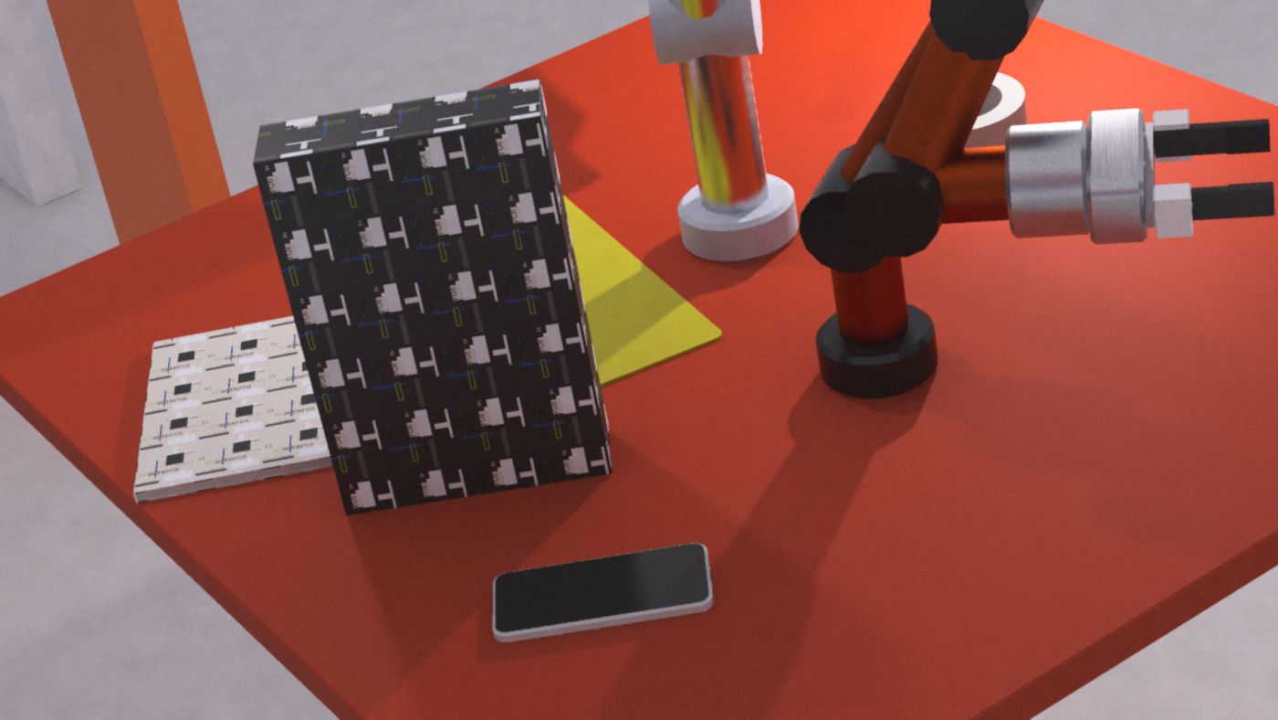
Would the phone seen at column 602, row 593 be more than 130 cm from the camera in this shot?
yes
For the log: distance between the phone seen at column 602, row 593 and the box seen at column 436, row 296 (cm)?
About 23 cm apart.
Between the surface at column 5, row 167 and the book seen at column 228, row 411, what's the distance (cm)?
Close to 263 cm.
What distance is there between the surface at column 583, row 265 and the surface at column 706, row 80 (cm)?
roughly 19 cm
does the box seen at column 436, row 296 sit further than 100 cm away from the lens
yes
